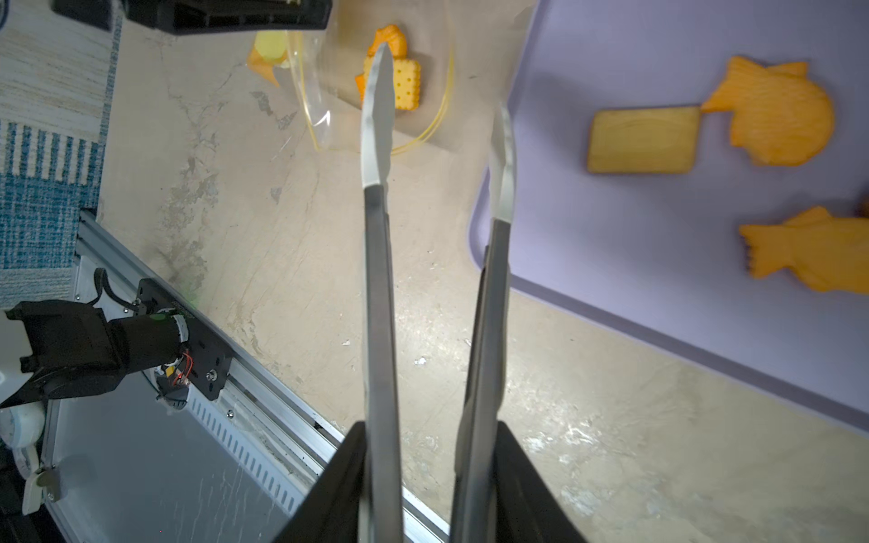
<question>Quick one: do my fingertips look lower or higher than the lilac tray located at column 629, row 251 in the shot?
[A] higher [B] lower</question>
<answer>[B] lower</answer>
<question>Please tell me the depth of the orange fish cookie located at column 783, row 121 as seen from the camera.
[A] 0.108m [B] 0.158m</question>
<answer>[B] 0.158m</answer>
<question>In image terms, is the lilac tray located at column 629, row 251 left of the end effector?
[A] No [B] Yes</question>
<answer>[A] No</answer>
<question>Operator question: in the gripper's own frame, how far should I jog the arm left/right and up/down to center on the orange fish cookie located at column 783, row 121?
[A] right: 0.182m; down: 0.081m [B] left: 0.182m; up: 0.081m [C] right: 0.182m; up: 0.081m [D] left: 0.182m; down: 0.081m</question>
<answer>[C] right: 0.182m; up: 0.081m</answer>
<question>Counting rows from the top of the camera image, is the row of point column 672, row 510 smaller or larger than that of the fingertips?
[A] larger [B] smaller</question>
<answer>[A] larger</answer>
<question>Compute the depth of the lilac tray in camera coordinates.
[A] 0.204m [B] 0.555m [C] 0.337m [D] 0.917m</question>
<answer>[A] 0.204m</answer>
